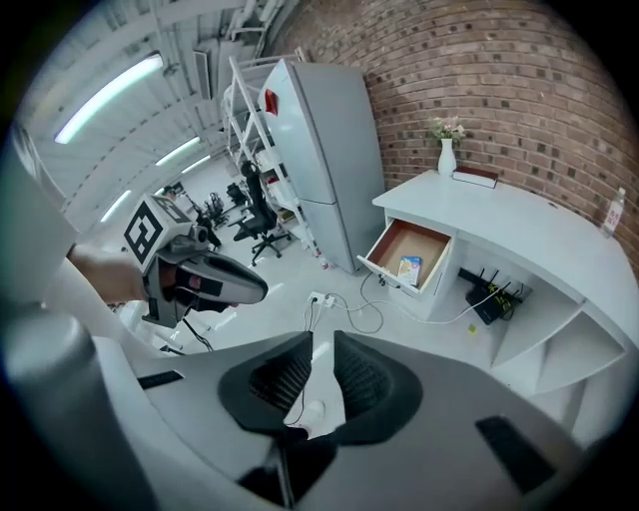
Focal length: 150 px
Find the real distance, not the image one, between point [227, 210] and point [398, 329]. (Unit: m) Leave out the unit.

7.203

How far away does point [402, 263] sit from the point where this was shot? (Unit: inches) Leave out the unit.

26.7

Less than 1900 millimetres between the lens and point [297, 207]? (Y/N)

Y.

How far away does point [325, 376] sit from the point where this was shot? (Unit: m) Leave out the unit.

0.840

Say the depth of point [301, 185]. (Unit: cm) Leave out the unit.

114.8

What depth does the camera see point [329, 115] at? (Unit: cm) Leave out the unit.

69.8

